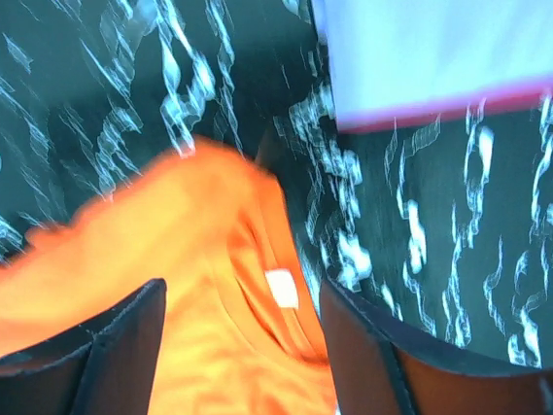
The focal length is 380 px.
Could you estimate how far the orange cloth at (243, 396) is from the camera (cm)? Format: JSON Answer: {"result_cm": 37.8}
